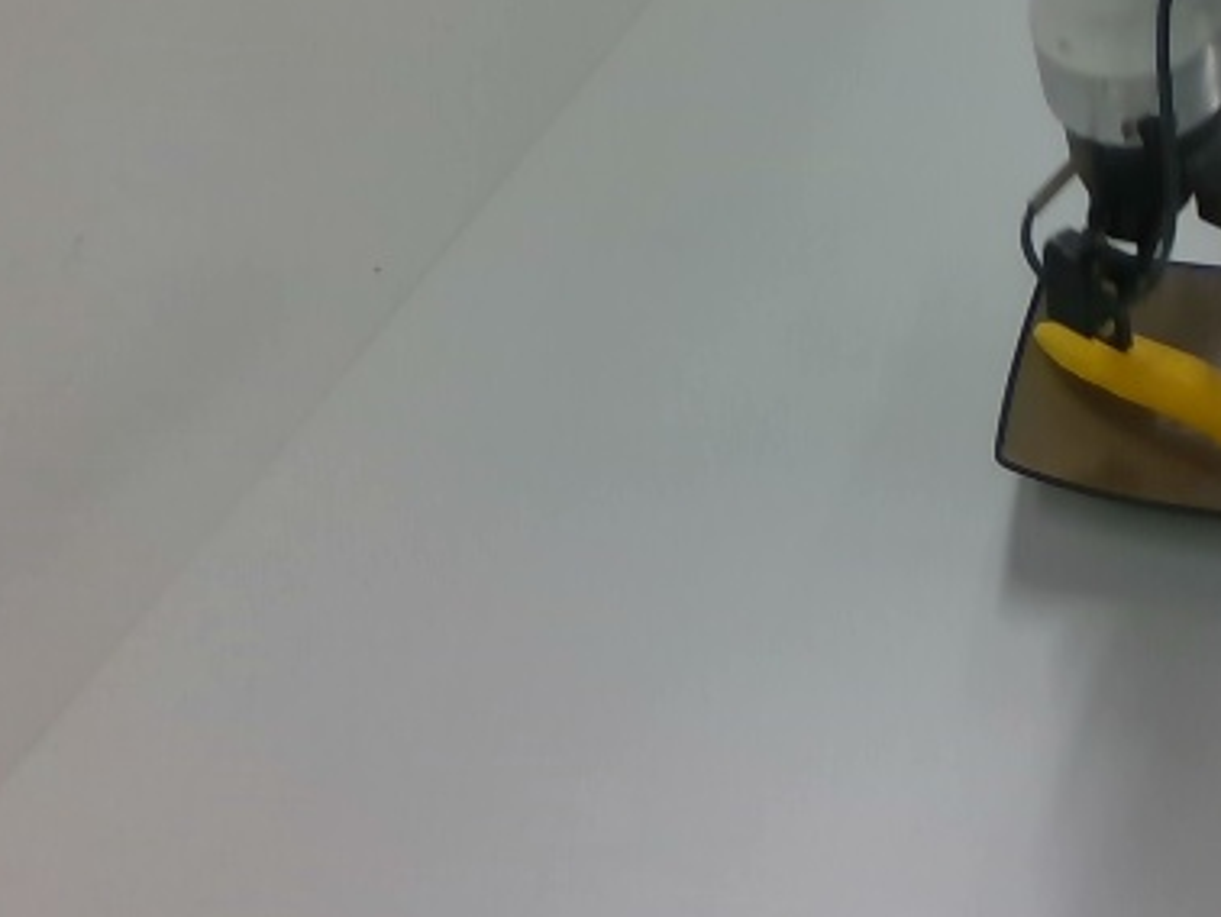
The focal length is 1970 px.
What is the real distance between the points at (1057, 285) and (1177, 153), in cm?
9.8
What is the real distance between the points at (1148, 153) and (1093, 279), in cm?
7.7
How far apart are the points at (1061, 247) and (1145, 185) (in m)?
0.053
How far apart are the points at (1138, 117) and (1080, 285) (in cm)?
11.1
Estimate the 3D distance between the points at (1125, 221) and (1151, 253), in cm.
3.3
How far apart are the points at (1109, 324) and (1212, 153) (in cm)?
11.9
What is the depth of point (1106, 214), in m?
0.950
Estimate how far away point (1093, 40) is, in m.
0.835
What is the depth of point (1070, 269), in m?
0.945
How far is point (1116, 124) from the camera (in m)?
0.872
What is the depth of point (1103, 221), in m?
0.951
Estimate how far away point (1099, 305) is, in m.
0.964
